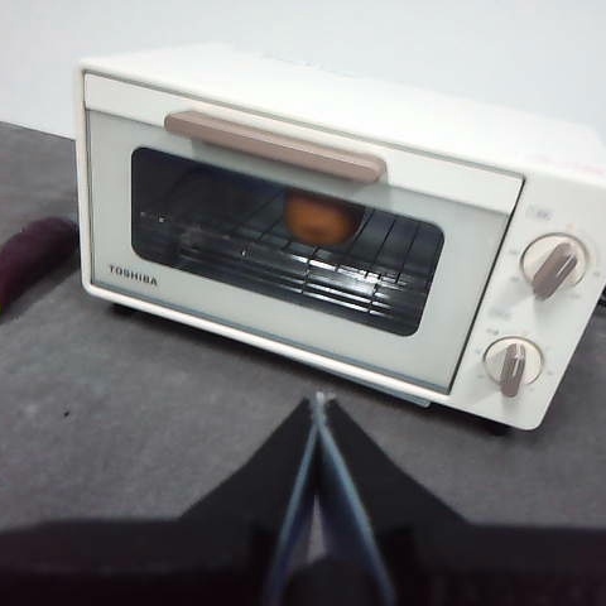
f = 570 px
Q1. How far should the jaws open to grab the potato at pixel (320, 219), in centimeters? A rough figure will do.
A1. 3 centimeters

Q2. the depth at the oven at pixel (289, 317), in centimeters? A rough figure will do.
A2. 42 centimeters

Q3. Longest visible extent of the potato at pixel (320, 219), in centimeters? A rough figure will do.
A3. 5 centimeters

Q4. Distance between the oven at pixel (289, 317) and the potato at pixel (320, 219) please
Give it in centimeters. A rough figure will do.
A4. 8 centimeters

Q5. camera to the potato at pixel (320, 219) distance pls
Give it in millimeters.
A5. 377 millimeters

